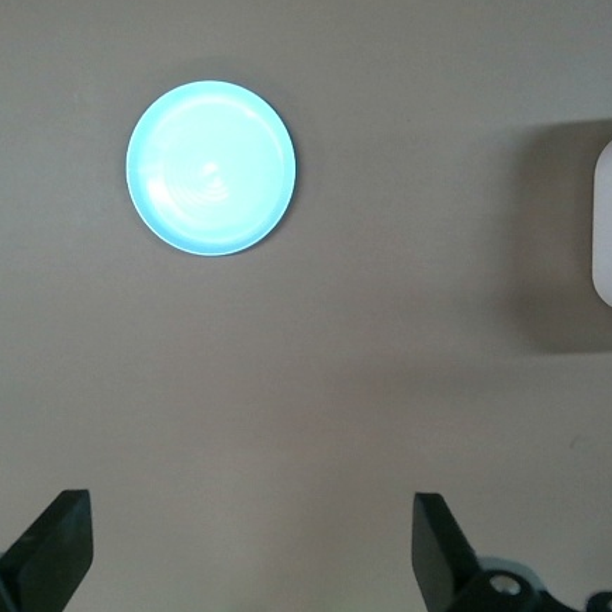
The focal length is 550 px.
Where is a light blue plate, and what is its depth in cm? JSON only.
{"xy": [211, 169], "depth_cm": 60.2}
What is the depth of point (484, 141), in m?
0.595
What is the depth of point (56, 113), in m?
0.601
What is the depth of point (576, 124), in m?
0.590
